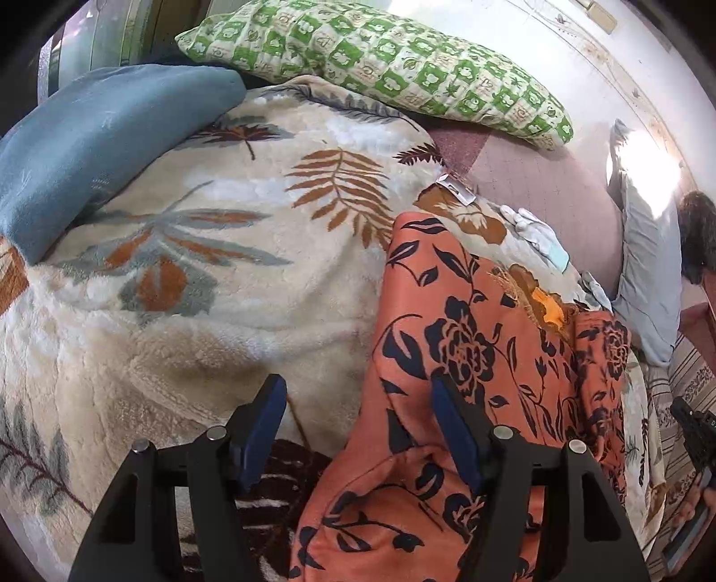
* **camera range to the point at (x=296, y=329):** 15.0 cm.
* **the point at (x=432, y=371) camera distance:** 13.6 cm.
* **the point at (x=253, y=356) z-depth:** 12.5 cm.
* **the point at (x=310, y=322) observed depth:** 15.8 cm.
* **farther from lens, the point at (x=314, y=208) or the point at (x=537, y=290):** The point at (x=537, y=290).
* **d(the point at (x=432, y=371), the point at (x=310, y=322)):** 7.3 cm.
